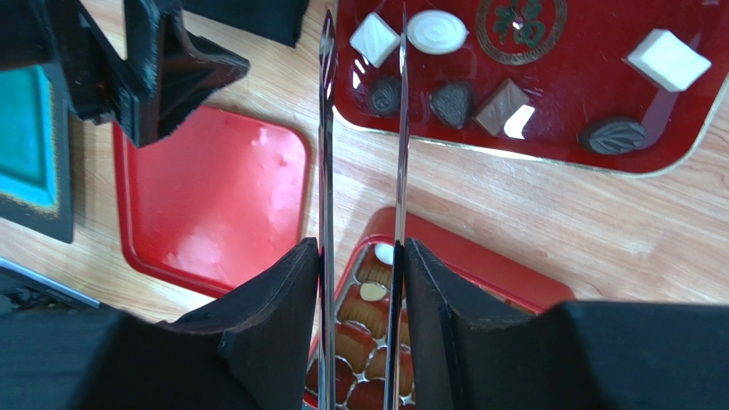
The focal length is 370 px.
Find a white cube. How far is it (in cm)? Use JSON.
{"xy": [664, 57], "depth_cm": 21.5}
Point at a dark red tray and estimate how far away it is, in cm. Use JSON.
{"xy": [581, 83], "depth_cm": 24.1}
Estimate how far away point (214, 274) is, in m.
0.37
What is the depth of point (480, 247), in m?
0.29
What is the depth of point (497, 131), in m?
0.25
